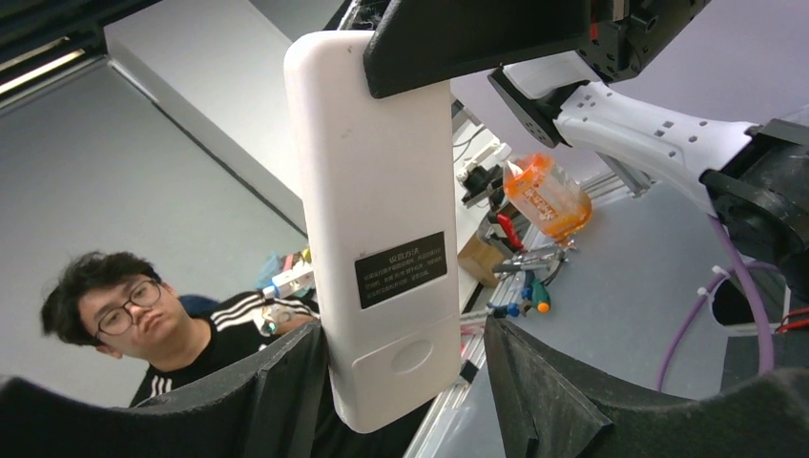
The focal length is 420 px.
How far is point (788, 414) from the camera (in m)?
0.039
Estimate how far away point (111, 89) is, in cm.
294.7
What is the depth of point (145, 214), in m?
2.796
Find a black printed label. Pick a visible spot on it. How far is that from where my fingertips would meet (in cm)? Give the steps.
Where the fingertips would meet: pixel (407, 308), depth ≈ 14.8 cm
Black printed label: pixel (397, 269), depth ≈ 13.3 cm
Forward = object depth − fingertip depth = 13.3 − 14.8 = -1.5 cm
Right of the fingertips ≈ -0.3 cm
Down from the fingertips ≈ -1.5 cm
Distance = √(forward² + right² + down²) = √((-1.5)² + (-0.3)² + (-1.5)²) = 2.1 cm
